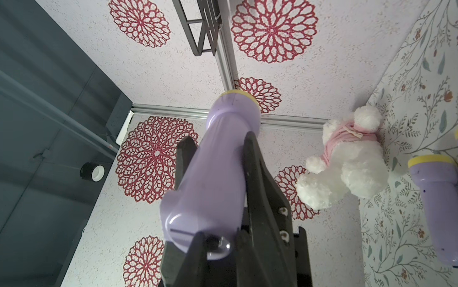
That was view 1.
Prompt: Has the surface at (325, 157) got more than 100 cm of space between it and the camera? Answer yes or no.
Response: no

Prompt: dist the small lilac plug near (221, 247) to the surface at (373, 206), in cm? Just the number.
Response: 57.7

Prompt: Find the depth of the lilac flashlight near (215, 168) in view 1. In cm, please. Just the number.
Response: 11.1

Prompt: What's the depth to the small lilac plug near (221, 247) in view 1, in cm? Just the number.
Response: 9.5

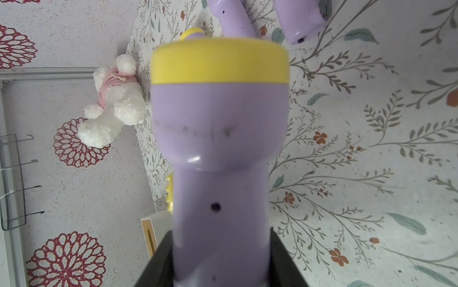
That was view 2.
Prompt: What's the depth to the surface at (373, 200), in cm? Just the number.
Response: 20.5

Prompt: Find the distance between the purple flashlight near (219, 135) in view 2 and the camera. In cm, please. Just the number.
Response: 6.3

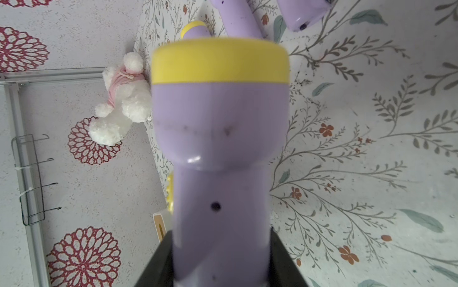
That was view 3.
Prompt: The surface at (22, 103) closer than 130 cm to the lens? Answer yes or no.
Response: yes

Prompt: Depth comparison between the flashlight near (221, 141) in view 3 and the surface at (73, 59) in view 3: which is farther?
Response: surface at (73, 59) in view 3

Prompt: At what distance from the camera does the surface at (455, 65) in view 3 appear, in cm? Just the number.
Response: 13.7

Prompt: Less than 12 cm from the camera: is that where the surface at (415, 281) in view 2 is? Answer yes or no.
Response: no

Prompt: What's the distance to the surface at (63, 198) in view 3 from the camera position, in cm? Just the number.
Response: 66.5

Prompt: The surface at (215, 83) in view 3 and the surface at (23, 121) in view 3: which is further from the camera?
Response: surface at (23, 121) in view 3

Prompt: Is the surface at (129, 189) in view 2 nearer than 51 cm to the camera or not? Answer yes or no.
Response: no

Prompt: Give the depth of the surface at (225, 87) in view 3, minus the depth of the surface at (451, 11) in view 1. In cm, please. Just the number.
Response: -25.0

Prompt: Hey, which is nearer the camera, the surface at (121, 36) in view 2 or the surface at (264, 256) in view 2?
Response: surface at (264, 256) in view 2

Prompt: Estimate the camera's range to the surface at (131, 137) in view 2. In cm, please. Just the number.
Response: 81.9

